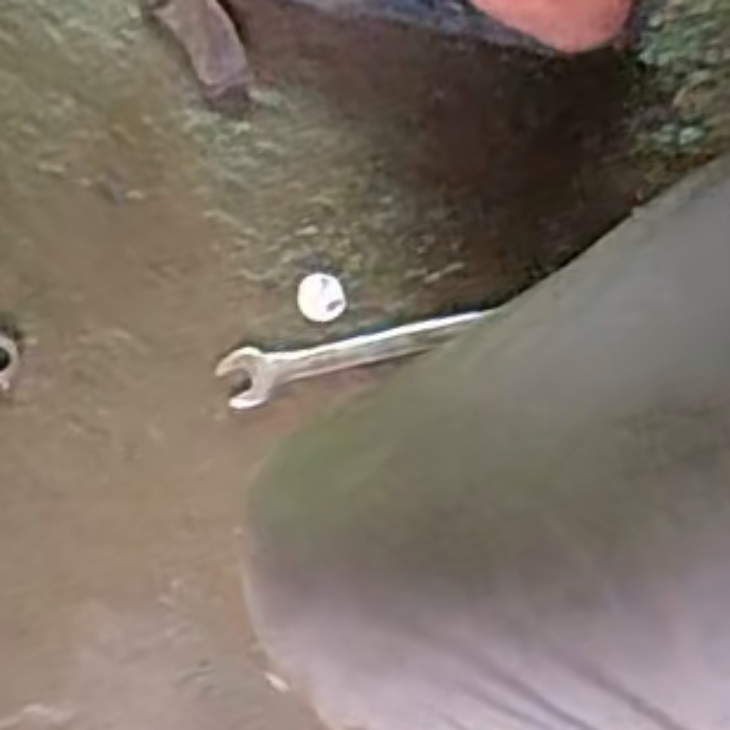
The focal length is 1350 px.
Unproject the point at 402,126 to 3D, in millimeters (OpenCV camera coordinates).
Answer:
(24, -153, 874)

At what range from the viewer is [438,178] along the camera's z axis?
2.823 feet

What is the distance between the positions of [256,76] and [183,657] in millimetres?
373

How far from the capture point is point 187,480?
77.2cm

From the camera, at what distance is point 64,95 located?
865 millimetres

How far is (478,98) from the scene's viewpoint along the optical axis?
2.903ft

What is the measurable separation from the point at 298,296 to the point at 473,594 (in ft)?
1.24

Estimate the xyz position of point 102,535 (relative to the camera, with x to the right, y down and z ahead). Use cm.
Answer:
(-15.0, 9.7, 76.2)

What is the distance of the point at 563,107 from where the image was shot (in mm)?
884

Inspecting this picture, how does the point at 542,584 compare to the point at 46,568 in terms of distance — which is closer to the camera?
the point at 542,584

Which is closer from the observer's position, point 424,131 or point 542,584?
point 542,584

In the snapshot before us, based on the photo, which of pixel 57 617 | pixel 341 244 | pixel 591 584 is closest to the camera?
pixel 591 584

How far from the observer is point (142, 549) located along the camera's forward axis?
758 mm

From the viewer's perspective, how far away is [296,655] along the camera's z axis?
0.51m

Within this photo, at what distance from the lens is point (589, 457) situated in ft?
1.53

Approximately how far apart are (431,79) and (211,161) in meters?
0.15

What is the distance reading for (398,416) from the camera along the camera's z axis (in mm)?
493

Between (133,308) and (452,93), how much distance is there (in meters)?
0.25

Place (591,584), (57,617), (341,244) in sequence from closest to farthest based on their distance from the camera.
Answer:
(591,584)
(57,617)
(341,244)

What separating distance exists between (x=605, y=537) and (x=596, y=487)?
0.02 m

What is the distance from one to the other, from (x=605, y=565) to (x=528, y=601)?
0.096ft

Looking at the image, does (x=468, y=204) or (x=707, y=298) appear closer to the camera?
(x=707, y=298)

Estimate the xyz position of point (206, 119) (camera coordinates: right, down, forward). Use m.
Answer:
(-0.101, -0.156, 0.861)
